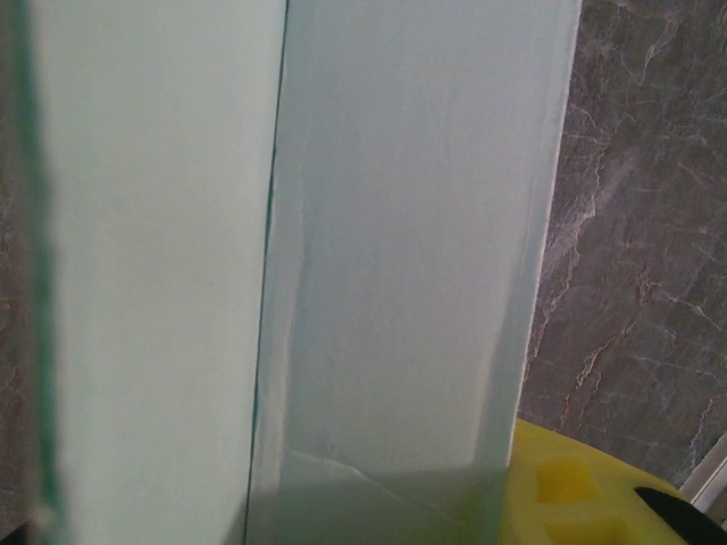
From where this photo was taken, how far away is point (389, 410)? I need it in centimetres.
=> Point (389, 410) appears at a camera distance of 6.2 cm.
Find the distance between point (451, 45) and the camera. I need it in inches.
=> The camera sees point (451, 45) at a depth of 2.3 in.
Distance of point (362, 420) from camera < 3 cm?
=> No
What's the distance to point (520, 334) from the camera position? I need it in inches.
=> Measured from the camera, point (520, 334) is 2.5 in away.
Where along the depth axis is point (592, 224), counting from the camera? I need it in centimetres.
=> The depth of point (592, 224) is 17.0 cm.
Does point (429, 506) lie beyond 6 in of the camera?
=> No
